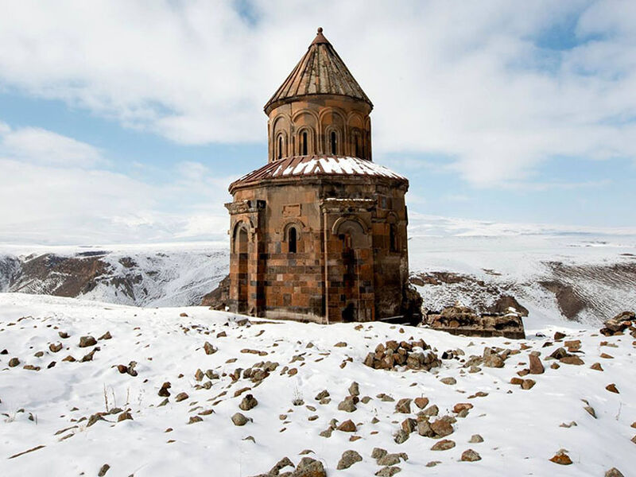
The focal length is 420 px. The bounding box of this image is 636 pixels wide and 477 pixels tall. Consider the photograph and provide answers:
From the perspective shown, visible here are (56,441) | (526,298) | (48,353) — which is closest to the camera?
(56,441)

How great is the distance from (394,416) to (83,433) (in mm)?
3626

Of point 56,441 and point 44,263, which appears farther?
point 44,263

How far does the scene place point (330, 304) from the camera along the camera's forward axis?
453 inches

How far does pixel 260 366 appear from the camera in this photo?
745cm

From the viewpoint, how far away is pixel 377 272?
485 inches

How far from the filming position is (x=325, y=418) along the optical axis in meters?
5.25

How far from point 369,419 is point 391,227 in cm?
858

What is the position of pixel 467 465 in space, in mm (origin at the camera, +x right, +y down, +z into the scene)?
(1292, 1957, 3584)

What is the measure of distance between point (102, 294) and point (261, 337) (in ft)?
123

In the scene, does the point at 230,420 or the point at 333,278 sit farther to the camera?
the point at 333,278

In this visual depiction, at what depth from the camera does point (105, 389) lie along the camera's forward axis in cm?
701

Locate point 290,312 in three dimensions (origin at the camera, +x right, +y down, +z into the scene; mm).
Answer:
(-791, 2145, 11992)

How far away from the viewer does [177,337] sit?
949 cm

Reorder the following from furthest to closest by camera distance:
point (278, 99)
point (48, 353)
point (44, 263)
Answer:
point (44, 263) → point (278, 99) → point (48, 353)

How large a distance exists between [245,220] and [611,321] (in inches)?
384

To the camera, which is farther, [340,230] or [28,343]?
[340,230]

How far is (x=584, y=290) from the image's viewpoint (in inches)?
1298

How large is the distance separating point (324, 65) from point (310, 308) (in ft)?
27.3

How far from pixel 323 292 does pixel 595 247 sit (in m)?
59.7

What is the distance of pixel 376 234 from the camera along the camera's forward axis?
12.3 metres

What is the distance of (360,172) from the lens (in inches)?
481

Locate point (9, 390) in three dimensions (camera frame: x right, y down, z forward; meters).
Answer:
(-4.89, 2.42, 6.60)
